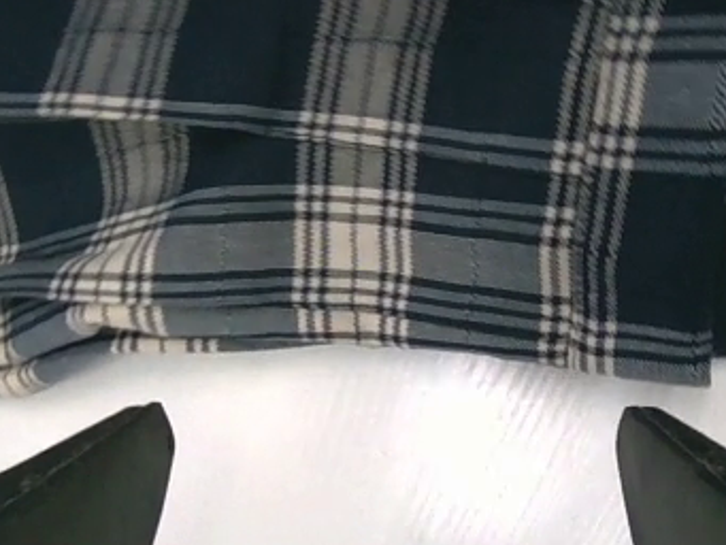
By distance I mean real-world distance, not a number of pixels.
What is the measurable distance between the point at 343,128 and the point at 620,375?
0.355 ft

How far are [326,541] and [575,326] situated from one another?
5.07 inches

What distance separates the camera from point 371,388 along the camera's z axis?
0.286 meters

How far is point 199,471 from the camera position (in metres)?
0.314

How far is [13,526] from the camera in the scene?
96 mm

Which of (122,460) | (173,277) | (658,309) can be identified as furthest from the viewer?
(173,277)

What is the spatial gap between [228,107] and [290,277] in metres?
0.054

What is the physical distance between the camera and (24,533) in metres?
0.098

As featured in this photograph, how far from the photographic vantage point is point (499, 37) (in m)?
0.231

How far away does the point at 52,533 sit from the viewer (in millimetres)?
105

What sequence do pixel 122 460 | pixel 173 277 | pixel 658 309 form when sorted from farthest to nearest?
pixel 173 277
pixel 658 309
pixel 122 460

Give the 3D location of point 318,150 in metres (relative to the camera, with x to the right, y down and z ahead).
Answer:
(-0.013, -0.036, 0.255)

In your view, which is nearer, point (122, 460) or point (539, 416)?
point (122, 460)

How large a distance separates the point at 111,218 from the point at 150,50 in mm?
59

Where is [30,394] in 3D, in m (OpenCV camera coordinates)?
(-0.126, 0.047, 0.323)

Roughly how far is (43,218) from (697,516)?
258mm

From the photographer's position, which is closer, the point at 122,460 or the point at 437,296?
the point at 122,460

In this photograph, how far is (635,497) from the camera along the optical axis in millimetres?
136

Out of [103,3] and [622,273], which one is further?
[103,3]

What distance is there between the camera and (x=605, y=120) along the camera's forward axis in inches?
8.43

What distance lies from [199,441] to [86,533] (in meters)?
0.202

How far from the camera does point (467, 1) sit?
0.235 meters

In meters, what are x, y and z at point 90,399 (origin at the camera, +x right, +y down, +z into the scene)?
(-0.106, 0.050, 0.330)
